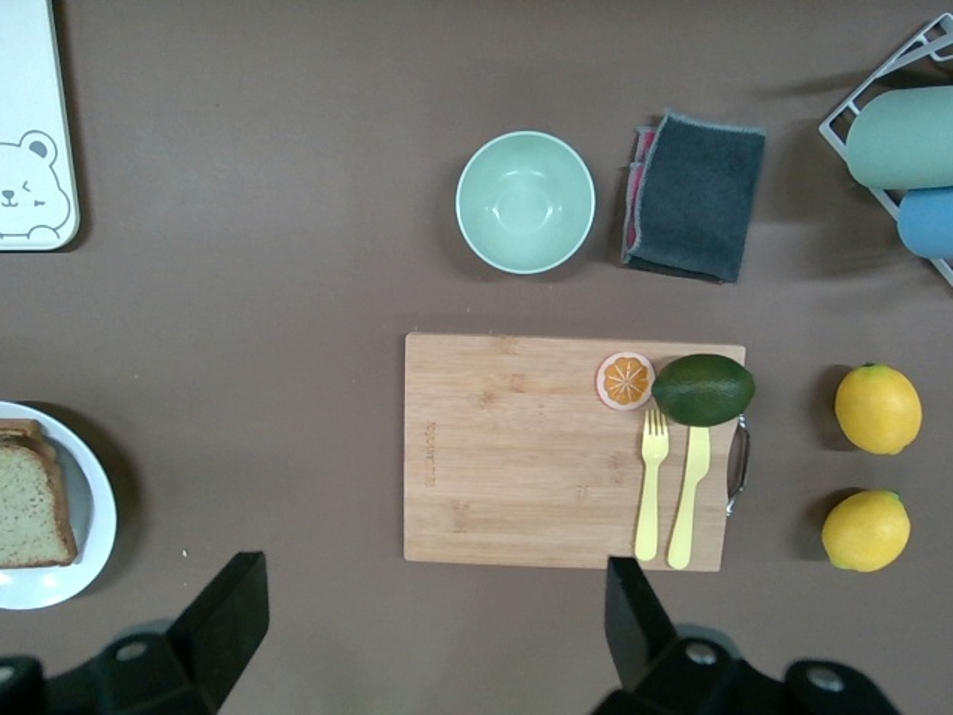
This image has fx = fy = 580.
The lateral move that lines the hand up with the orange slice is 0.156 m to the right.
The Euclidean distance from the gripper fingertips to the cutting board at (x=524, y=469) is 0.421 m.
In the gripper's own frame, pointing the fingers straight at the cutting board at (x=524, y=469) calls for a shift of 0.059 m to the right and 0.098 m down.
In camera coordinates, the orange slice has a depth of 0.555 m.
